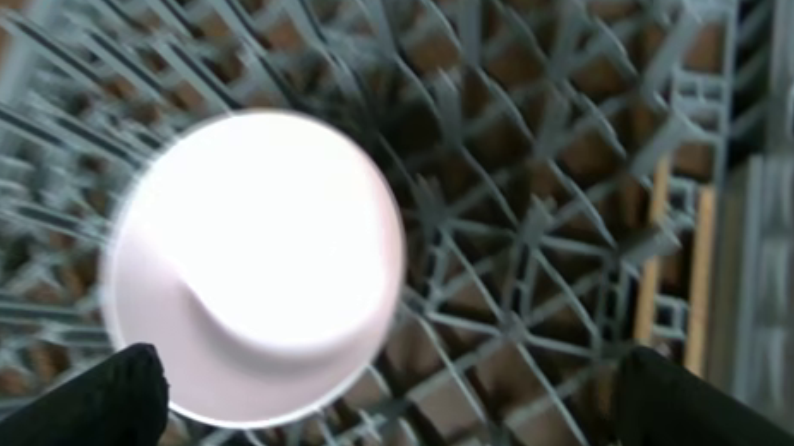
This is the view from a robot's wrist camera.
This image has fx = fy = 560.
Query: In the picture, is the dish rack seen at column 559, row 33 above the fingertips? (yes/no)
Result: Yes.
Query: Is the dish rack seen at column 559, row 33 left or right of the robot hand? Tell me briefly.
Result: Right, that's it.
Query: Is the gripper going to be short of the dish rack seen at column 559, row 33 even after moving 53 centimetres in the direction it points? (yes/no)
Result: no
